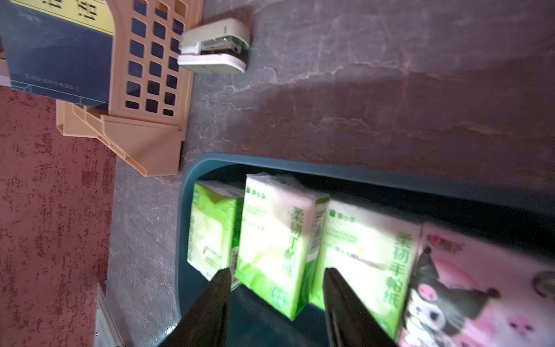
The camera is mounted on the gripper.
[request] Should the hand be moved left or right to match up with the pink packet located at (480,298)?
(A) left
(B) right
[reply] B
